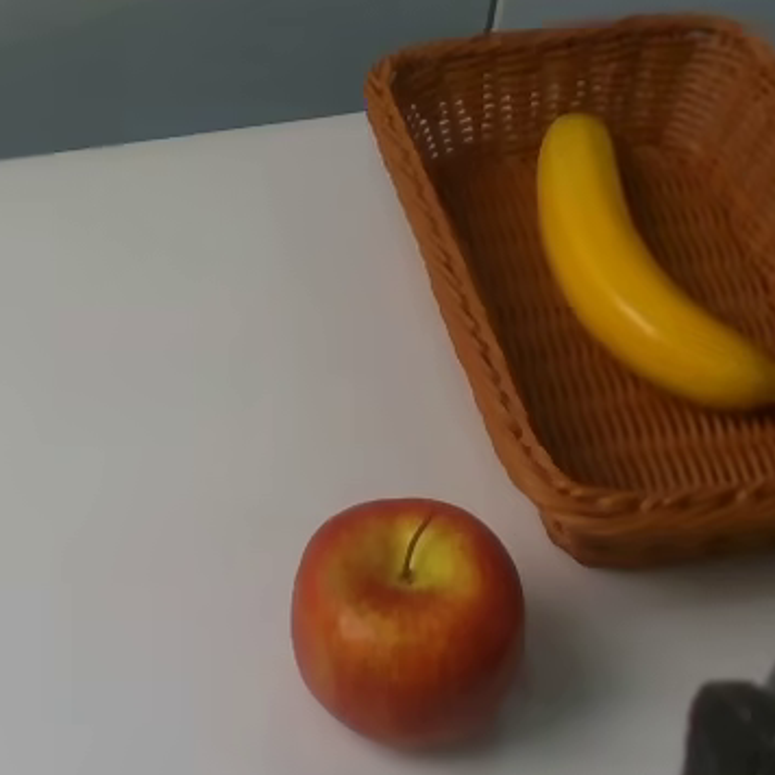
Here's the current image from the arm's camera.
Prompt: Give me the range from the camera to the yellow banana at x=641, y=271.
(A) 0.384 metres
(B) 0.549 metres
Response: B

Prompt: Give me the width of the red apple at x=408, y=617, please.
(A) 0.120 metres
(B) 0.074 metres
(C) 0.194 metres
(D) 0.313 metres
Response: B

